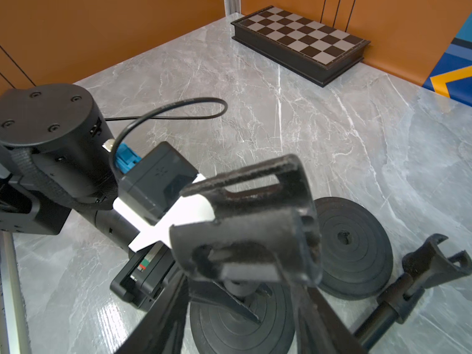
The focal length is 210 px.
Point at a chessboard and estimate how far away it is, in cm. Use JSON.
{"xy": [287, 37], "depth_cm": 50.4}
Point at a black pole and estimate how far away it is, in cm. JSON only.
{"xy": [379, 322], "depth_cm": 19.9}
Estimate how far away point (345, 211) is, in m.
0.264
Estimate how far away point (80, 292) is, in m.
0.249
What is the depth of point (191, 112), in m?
0.425
